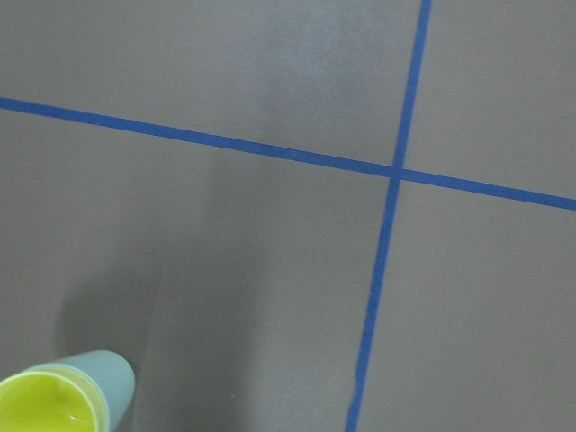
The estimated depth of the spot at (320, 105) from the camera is 37 centimetres.
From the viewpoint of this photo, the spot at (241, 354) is 35 centimetres away.
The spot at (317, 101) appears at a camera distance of 38 centimetres.
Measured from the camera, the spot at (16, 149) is 36 centimetres away.
